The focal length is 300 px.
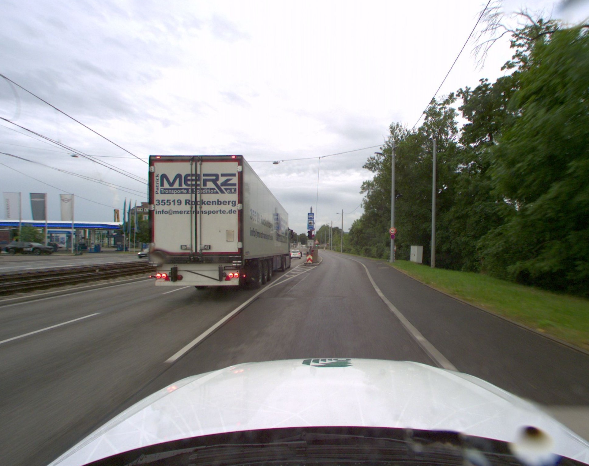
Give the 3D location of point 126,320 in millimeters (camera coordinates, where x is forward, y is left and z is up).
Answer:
(6757, 3596, -1894)

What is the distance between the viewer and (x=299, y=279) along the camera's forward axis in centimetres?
1447

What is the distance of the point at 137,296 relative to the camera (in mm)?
10379

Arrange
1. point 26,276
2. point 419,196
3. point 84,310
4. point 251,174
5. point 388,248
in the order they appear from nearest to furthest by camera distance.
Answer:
point 84,310, point 251,174, point 26,276, point 419,196, point 388,248

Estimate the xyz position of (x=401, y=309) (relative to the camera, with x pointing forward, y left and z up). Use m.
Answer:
(6.72, -2.54, -1.78)

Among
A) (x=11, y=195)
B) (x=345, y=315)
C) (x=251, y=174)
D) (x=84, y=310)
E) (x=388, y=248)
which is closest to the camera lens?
(x=345, y=315)

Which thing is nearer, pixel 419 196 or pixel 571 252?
pixel 571 252

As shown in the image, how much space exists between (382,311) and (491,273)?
15.8 metres

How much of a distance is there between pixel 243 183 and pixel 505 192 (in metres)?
10.1

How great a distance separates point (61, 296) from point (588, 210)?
54.3 ft

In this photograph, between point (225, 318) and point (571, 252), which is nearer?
point (225, 318)

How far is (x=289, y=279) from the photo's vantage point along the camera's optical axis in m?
14.6

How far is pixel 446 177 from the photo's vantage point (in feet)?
95.1

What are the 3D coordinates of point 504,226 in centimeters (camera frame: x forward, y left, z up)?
(1298, -985, 29)

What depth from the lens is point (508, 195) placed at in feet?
35.9

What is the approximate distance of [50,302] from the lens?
30.8 feet

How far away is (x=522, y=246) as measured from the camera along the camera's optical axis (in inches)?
479

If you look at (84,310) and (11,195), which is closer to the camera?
(84,310)

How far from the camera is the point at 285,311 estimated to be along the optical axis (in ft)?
23.5

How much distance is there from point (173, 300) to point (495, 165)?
11.1 meters

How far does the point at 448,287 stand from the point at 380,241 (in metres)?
37.3

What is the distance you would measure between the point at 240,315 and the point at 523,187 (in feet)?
33.3

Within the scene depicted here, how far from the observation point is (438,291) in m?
9.29
